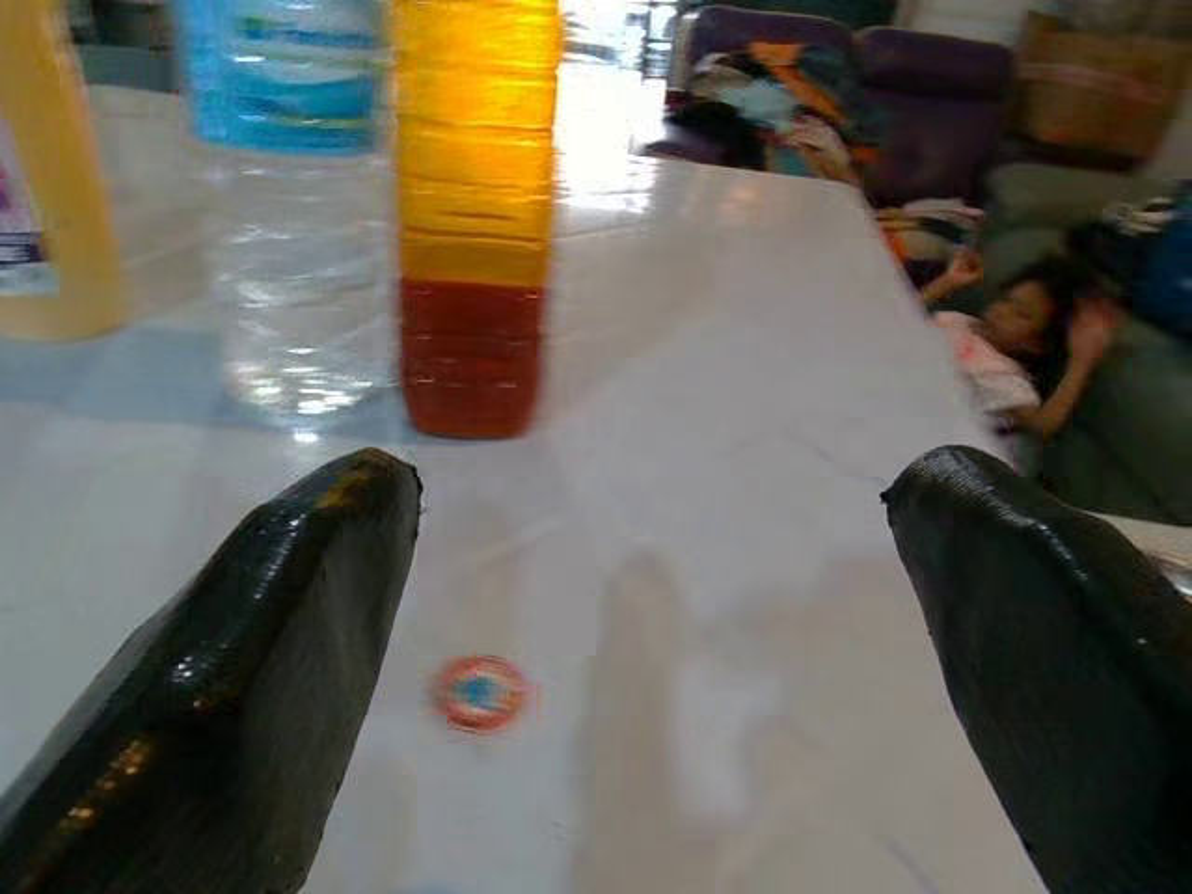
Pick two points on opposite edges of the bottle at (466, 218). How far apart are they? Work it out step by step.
Real size ≈ 4.7 cm
Endpoints: (399, 218), (550, 218)
Size in pixels = 550 − 399 = 151 px
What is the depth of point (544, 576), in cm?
22.4
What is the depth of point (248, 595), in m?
0.064
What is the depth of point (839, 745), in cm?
18.5
